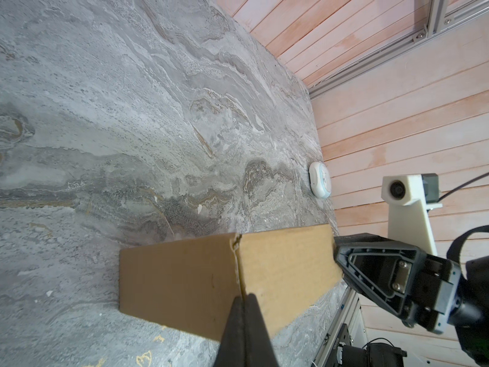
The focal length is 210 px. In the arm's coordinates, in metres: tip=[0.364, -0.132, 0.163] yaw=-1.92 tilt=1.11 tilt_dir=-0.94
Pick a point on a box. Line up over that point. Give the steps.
Box: pixel (181, 279)
Going straight down, the gripper lands at: (198, 303)
Gap right in the image ≈ 0.000 m
Gap up in the image ≈ 0.011 m
Image right, in the arm's axes = (cos(yaw), sin(yaw)) = (cos(-1.92), sin(-1.92)) = (-0.342, -0.940)
Image up, in the arm's axes = (-sin(yaw), cos(yaw)) = (0.940, -0.342)
Move = gap right · image right + gap up · image up = 0.000 · (-0.342, -0.940) + 0.011 · (0.940, -0.342) = (0.010, -0.004) m
New position = tip + move = (0.364, -0.132) + (0.010, -0.004) = (0.374, -0.136) m
Distance to move = √(0.010² + (-0.004)²) = 0.011 m
Lined up to begin with (within 0.02 m)? 0.011 < 0.02, so yes
